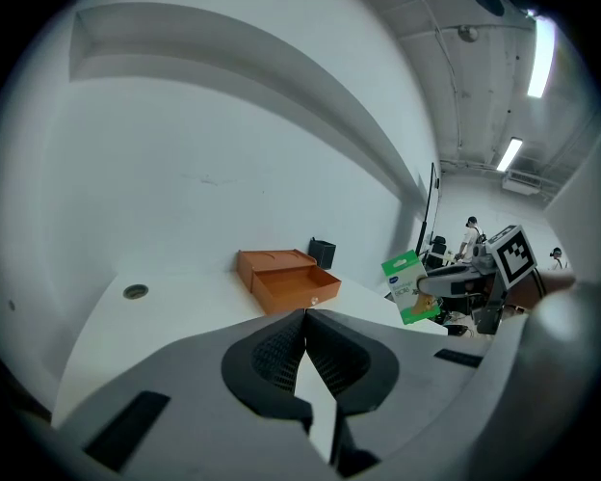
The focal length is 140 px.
- depth from camera for the bandage box at x=408, y=286
A rough figure will do. Say it as you would aloud.
- Twenty-two centimetres
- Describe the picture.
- A wide-angle view past a black gripper shows an open orange-brown box and a dark container on a white table, with a green and white package held up at the right and people in the background.
- Which is farther out, point x=246, y=203 or point x=396, y=130?
- Point x=396, y=130
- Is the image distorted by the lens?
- Yes, it has strong fisheye distortion with dark, rounded corners.
- I'd like to know the distance between point x=396, y=130 and point x=341, y=198. A rough figure will do. Say it as you would aloud.
- Seventy-seven centimetres
